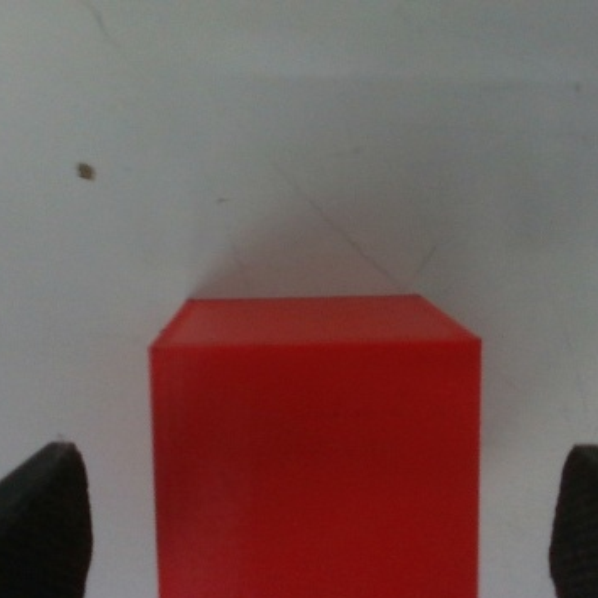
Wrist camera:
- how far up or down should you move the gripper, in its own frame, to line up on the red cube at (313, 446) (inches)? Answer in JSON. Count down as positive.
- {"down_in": -0.4}
